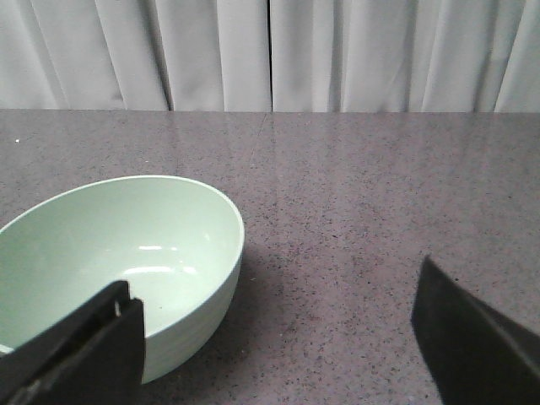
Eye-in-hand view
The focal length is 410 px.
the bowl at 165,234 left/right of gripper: left
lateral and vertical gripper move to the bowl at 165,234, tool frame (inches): 4.2 left / 4.4 down
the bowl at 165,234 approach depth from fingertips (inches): 10.7
